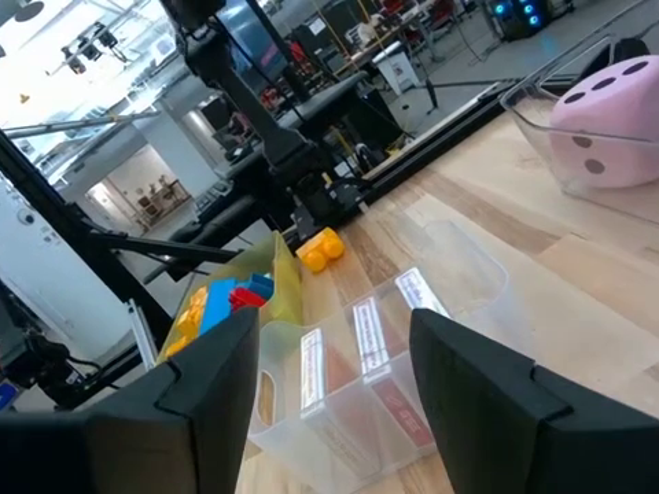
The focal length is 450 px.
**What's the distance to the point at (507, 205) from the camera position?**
About 49.8 centimetres

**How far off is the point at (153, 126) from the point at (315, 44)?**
About 198.0 centimetres

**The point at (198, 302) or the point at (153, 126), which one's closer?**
The point at (198, 302)

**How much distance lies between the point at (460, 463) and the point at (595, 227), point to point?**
About 36.5 centimetres

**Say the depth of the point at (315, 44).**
About 446.4 centimetres

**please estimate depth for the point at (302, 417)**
About 26.5 centimetres

